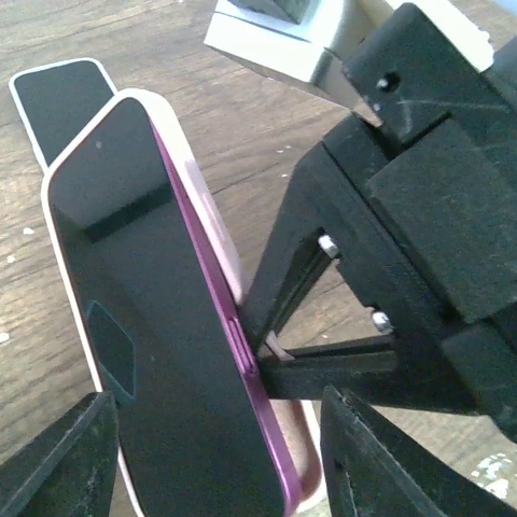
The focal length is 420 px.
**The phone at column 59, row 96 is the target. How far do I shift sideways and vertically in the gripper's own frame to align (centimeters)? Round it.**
12 cm left, then 5 cm up

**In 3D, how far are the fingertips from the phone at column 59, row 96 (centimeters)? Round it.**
31 cm

